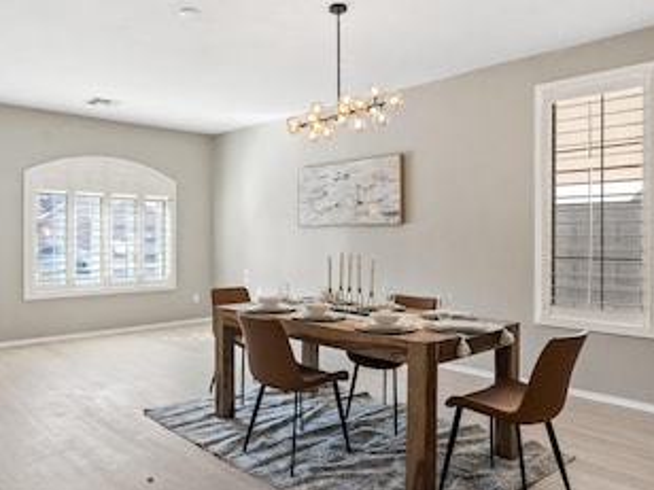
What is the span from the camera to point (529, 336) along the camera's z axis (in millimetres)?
4748

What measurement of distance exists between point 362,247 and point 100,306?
3430 millimetres

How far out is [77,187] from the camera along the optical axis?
676 centimetres

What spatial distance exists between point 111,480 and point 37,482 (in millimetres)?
371

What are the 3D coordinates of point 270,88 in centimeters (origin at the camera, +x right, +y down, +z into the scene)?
(-58, -157, 563)

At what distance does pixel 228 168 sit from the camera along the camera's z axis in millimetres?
7980

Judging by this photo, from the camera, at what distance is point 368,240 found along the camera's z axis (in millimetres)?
6119

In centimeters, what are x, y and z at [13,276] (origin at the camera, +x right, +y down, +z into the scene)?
(-360, 36, 628)

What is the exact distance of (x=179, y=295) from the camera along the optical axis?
7865mm

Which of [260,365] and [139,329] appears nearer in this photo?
[260,365]

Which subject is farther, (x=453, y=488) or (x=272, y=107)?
(x=272, y=107)

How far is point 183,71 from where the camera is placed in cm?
503

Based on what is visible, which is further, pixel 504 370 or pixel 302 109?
pixel 302 109

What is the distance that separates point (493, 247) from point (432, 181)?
911mm

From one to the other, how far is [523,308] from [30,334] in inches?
211

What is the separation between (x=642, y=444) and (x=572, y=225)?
5.66 ft

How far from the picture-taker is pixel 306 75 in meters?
5.21

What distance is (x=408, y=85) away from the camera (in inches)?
222

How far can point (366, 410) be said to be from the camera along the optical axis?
4.00 metres

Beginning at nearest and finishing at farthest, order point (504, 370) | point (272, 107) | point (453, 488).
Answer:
1. point (453, 488)
2. point (504, 370)
3. point (272, 107)

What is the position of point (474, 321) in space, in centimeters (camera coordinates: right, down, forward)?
(84, 44, 329)

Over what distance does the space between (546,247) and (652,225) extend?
2.55ft

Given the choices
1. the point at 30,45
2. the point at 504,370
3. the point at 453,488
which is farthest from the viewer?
the point at 30,45
